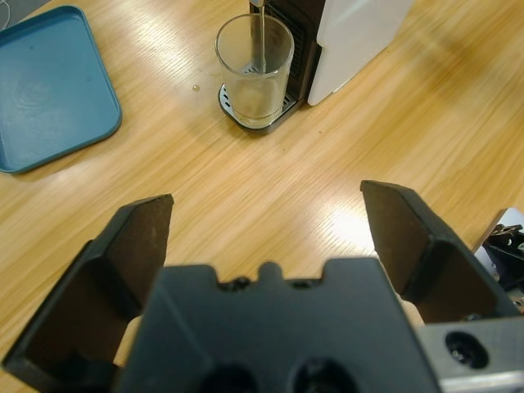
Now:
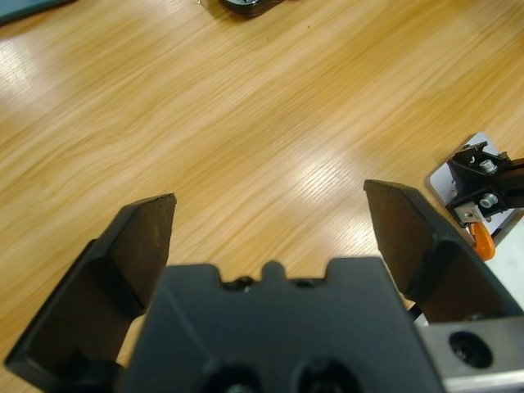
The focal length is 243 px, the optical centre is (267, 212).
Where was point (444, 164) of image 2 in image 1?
[481, 246]
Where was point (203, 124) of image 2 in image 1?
[232, 237]
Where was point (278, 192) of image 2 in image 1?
hidden
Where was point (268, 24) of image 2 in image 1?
[283, 135]
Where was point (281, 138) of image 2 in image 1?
[307, 241]
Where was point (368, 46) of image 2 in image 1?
[380, 139]
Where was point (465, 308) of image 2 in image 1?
on the gripper
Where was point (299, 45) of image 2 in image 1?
[313, 150]
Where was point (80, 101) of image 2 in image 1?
hidden
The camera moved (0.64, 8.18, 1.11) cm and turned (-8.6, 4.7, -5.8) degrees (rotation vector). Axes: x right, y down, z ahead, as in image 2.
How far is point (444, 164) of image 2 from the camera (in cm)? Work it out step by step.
Same point in image 1: (481, 246)
Lens distortion: small
Corrected for the turn = (481, 246) rotated by (8.6, -4.7, 5.8) degrees = (443, 227)
Disparity in y = 227 − 164 = 63 px
Pixels from centre = 227 − 212 = 15 px
Depth = (focal length × move down − pixels from centre × move ahead) ÷ disparity = (243 × 8.18 − 15 × 1.11) ÷ 63 = (1987.74 − 16.65) ÷ 63 = 1971.09 ÷ 63 = 31.3 cm
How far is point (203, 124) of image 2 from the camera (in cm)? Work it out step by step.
Same point in image 1: (232, 237)
Lens distortion: small
Corrected for the turn = (232, 237) rotated by (8.6, -4.7, 5.8) degrees = (211, 196)
Disparity in y = 196 − 124 = 72 px
Pixels from centre = 196 − 212 = -16 px
Depth = (focal length × move down − pixels from centre × move ahead) ÷ disparity = (243 × 8.18 − (-16) × 1.11) ÷ 72 = (1987.74 − (-17.76)) ÷ 72 = 2005.5 ÷ 72 = 27.9 cm
